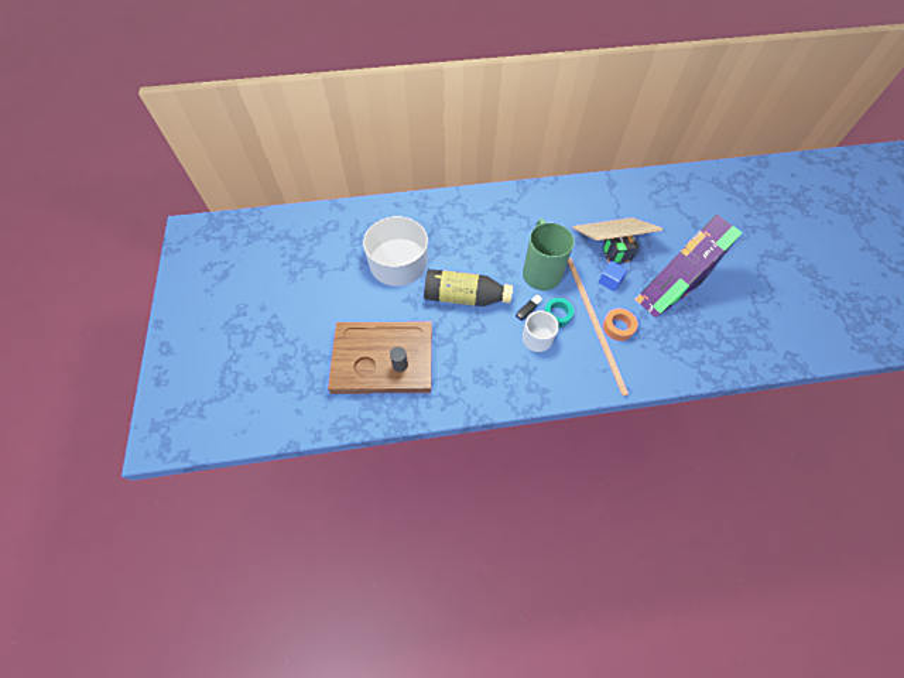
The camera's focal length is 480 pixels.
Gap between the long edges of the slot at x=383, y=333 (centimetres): 2.3
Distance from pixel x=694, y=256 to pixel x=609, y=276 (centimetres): 13.3
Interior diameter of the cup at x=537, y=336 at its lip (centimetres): 4.8
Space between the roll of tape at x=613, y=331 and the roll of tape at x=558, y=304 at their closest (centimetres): 5.3
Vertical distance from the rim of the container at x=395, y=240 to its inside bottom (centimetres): 5.7
